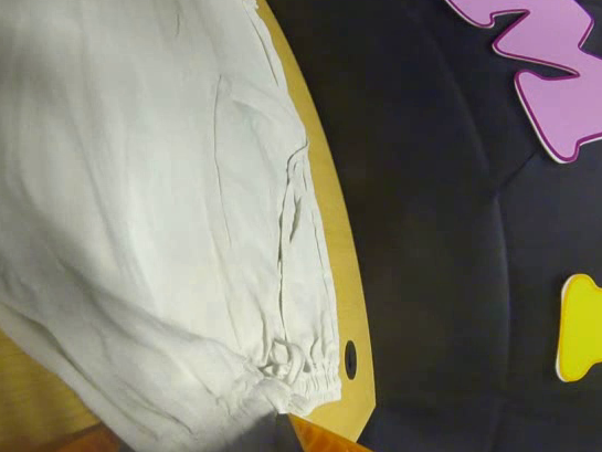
### Tell me the distance from the viewpoint to pixel [498, 188]. Use centimetres. Tell me briefly.
45.5 centimeters or so.

### Depth comparison between the elastic waist at [288, 368] and the trousers at [118, 168]: which is farther? Answer in a sentence.
The farther one is the elastic waist.

### Does pixel [488, 124] lie farther from the camera than pixel [233, 216]?
Yes

### Now determine: pixel [0, 393] or pixel [164, 216], which is farther from the camera? Tell me briefly.
Pixel [164, 216].

### how far away is pixel [405, 35] from the camera in this shot
Use centimetres. Tell me briefly.
Looks like 49.9 centimeters.

### What distance separates pixel [234, 158] from the camera in centimetres? Answer in a sentence.
The camera is 23.9 centimeters from pixel [234, 158].

